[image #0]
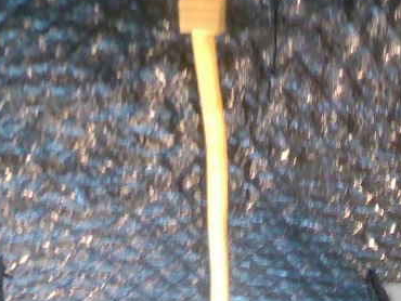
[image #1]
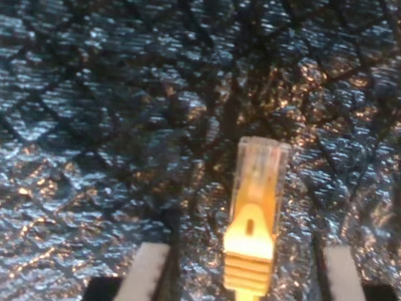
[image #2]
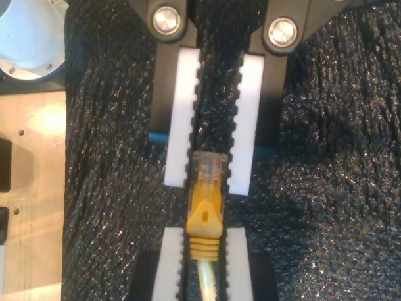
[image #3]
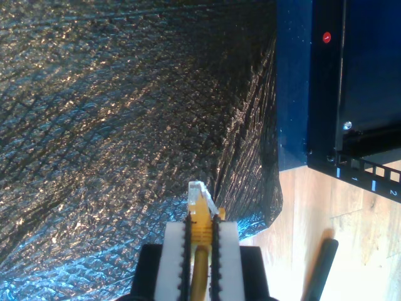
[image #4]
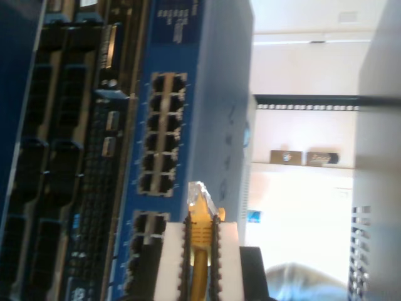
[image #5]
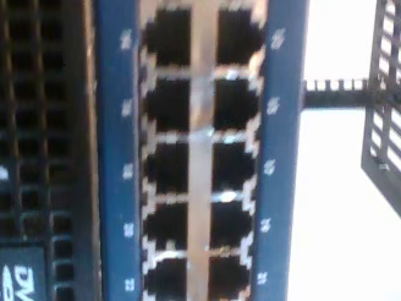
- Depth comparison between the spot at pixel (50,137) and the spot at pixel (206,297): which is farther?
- Checking the spot at pixel (50,137) against the spot at pixel (206,297), the farther from the camera turns out to be the spot at pixel (206,297).
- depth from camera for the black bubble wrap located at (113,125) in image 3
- The camera sees the black bubble wrap located at (113,125) in image 3 at a depth of 29.9 centimetres.
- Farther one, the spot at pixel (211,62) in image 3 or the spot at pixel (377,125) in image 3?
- Given the spot at pixel (211,62) in image 3 and the spot at pixel (377,125) in image 3, the farther one from the lens is the spot at pixel (377,125) in image 3.
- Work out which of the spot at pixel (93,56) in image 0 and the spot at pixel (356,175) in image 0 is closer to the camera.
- Of the spot at pixel (93,56) in image 0 and the spot at pixel (356,175) in image 0, the one in front from the camera's view is the spot at pixel (93,56) in image 0.
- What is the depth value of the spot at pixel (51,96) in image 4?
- The spot at pixel (51,96) in image 4 appears at a camera distance of 29.3 centimetres.
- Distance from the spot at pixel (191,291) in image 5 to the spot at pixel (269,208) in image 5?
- The spot at pixel (269,208) in image 5 and the spot at pixel (191,291) in image 5 sit about 2.8 centimetres from each other.
